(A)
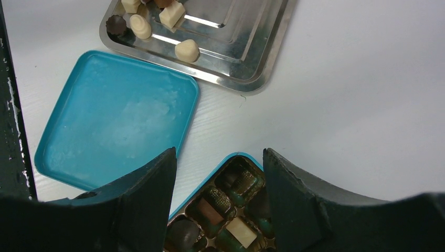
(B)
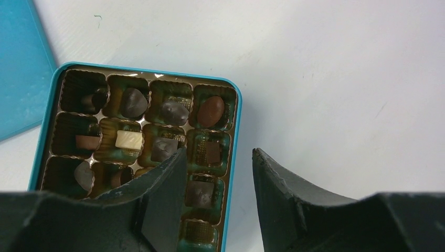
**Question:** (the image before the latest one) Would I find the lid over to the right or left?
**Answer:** left

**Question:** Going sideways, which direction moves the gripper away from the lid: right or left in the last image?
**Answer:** right

